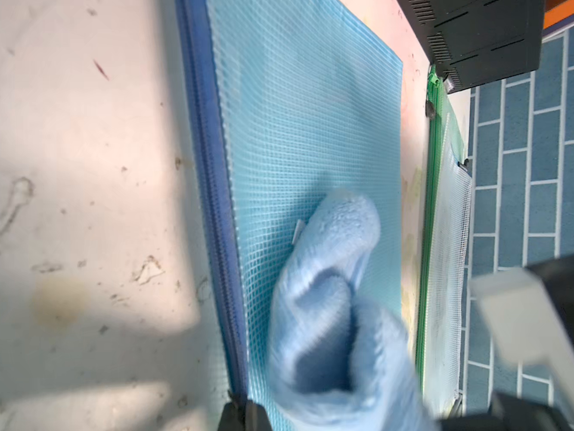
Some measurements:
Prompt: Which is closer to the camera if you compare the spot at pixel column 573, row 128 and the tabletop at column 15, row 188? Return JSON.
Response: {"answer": "tabletop at column 15, row 188"}

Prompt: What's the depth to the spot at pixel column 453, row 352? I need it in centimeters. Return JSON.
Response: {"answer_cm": 54.6}

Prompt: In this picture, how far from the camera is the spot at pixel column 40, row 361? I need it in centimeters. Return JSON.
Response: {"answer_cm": 5.8}

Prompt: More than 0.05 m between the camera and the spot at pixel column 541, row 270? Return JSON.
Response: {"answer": true}

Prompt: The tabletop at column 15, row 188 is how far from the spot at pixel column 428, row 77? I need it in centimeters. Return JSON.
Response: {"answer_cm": 39.3}

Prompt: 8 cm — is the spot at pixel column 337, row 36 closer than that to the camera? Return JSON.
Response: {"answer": false}

